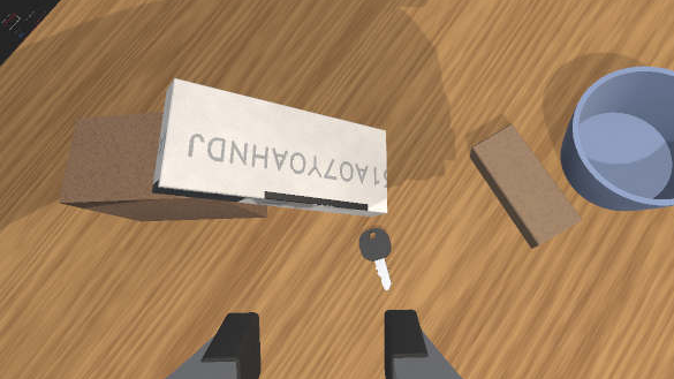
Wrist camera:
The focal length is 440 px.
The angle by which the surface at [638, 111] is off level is 81 degrees.
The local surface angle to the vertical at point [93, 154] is 90 degrees.
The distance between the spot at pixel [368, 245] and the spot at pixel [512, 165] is 10 centimetres.
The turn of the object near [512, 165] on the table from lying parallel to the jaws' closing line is 62 degrees.
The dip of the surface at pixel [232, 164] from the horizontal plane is 45 degrees.
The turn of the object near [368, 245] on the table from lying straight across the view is 76 degrees.
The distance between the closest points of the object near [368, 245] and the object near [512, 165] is 7 centimetres.
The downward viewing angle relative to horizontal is 72 degrees.
